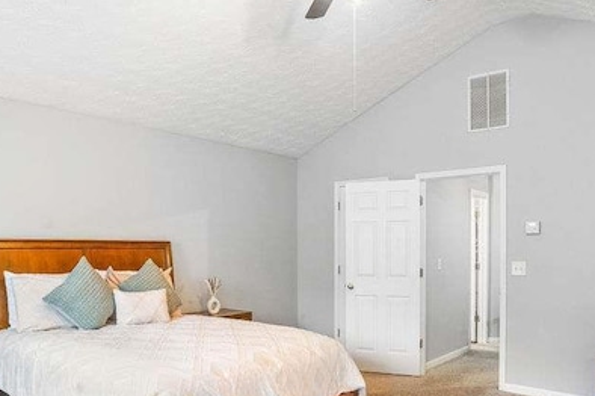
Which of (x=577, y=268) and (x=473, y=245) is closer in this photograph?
(x=577, y=268)

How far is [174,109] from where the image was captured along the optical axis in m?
4.75

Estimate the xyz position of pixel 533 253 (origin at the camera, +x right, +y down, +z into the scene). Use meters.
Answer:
(2.14, 0.50, 4.61)

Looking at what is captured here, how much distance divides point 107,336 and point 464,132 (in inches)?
147

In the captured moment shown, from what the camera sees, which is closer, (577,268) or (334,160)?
(577,268)

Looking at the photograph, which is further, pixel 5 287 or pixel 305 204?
pixel 305 204

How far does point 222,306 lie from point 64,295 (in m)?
2.07

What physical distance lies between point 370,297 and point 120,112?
123 inches

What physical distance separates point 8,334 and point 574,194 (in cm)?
456

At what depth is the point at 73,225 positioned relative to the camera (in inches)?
169

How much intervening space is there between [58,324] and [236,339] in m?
1.38

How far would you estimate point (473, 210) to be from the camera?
709cm

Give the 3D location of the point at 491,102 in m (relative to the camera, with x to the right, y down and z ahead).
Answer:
(1.85, -0.90, 4.99)

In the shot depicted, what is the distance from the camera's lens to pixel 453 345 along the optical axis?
6.08 metres

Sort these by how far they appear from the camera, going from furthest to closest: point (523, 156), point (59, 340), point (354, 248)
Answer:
point (354, 248) > point (523, 156) > point (59, 340)

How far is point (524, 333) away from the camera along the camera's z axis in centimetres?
459

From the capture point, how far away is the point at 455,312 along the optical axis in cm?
615

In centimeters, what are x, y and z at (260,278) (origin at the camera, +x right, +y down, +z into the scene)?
(-42, 94, 587)

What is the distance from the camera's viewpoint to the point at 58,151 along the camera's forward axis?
4.27 metres

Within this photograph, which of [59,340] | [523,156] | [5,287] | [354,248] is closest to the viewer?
[59,340]

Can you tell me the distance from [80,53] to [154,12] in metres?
0.64

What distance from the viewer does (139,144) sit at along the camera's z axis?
15.9 ft

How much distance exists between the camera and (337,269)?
596cm
